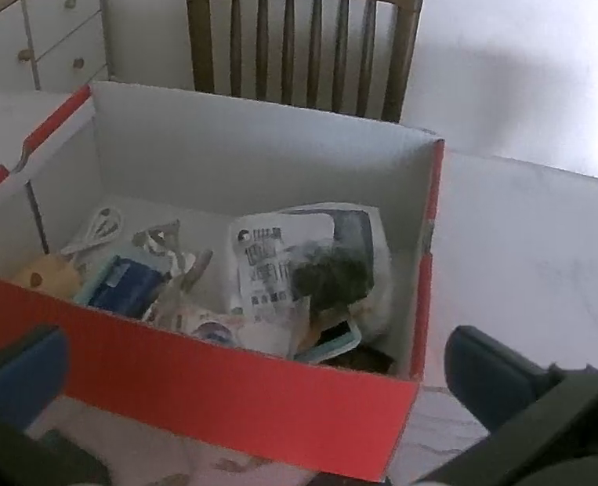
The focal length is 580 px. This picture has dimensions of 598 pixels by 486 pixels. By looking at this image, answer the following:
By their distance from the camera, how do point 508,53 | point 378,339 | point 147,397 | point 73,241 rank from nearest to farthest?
point 147,397 < point 378,339 < point 73,241 < point 508,53

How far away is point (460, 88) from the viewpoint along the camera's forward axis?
3.911 ft

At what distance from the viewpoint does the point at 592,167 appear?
1.259 m

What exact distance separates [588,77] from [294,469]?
1123mm

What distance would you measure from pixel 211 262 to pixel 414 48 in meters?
0.907

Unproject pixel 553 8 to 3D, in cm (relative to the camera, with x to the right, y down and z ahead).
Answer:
(52.4, -46.1, 103.3)

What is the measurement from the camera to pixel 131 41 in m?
1.237

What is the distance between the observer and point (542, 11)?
1042mm

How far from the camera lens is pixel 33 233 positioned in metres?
0.390

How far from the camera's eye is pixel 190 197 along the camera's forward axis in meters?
0.475

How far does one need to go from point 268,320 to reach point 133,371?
3.19 inches

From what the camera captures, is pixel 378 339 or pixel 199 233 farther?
pixel 199 233

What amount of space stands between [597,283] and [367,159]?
0.736ft

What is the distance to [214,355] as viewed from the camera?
25.6 cm

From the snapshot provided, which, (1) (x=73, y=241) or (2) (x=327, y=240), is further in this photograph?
(1) (x=73, y=241)

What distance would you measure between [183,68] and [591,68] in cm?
90.8

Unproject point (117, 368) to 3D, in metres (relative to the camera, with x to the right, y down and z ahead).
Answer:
(-0.093, 0.066, 0.289)

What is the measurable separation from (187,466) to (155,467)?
0.061 ft

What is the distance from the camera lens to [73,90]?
43.87 inches

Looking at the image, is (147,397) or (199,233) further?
(199,233)

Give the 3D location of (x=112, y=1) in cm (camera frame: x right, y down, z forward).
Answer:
(-41.3, -53.4, 117.4)

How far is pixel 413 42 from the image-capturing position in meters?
1.073

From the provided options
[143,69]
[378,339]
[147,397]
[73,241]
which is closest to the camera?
[147,397]
